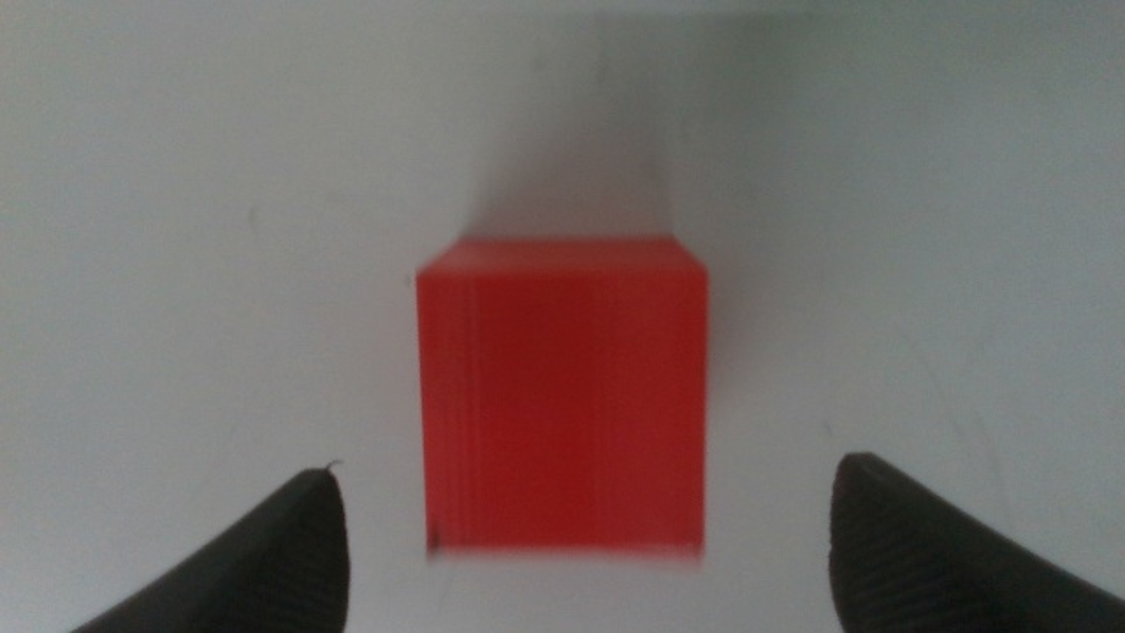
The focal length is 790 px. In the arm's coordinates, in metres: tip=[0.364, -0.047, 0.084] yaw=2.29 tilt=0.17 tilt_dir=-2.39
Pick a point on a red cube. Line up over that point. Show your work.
Red cube: pixel (565, 319)
Going straight down, the gripper lands at: (591, 447)
Offset right in the picture ≈ -0.004 m
Offset up in the picture ≈ 0.023 m
Picture right, in the arm's axes = (cos(yaw), sin(yaw)) = (cos(2.29), sin(2.29)) = (-0.659, 0.752)
Picture up, in the arm's axes = (-sin(yaw), cos(yaw)) = (-0.752, -0.659)
Move = offset right · picture right + offset up · picture up = -0.004 · (-0.659, 0.752) + 0.023 · (-0.752, -0.659) = (-0.015, -0.018) m
Target = tip + move = (0.364, -0.047) + (-0.015, -0.018) = (0.349, -0.065) m
Length of the move = √((-0.015)² + (-0.018)²) = 0.023 m
Lined up before the move (within 0.02 m)? 0.023 ≥ 0.02, so no
